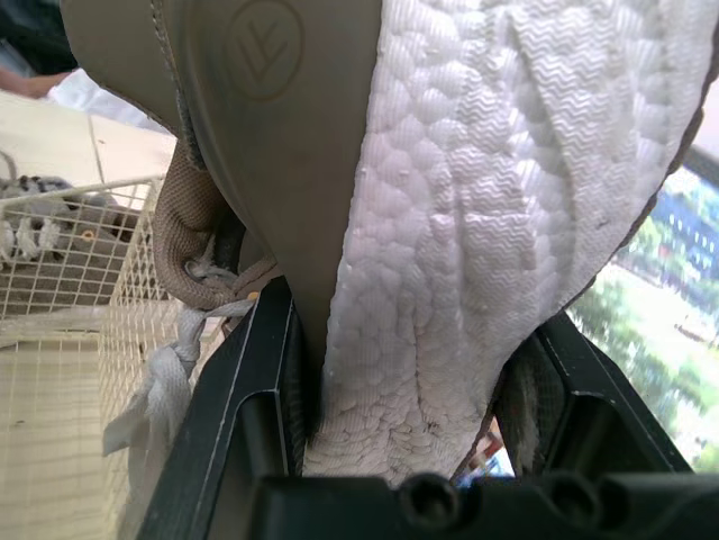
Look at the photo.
Which one is more distant from the lens: point [217, 241] or point [380, 152]? -> Point [217, 241]
Depth-wise, which is further back, point [586, 246] or point [101, 231]? -> Point [101, 231]
From the camera, how far is point [663, 160]? -> About 61 mm
distance from camera to point [579, 408]? -> About 61 mm
How far off is point [384, 392] from whoever took this picture? -> About 74 mm
